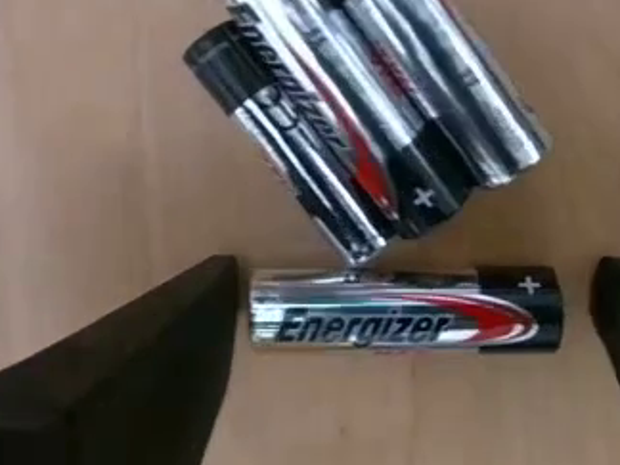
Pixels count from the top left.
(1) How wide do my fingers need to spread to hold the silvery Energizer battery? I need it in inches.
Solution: Roughly 0.5 inches.
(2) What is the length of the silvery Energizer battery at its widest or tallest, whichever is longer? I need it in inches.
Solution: Around 1.9 inches long.
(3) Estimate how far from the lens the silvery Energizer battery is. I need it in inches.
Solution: Approximately 3.7 inches.
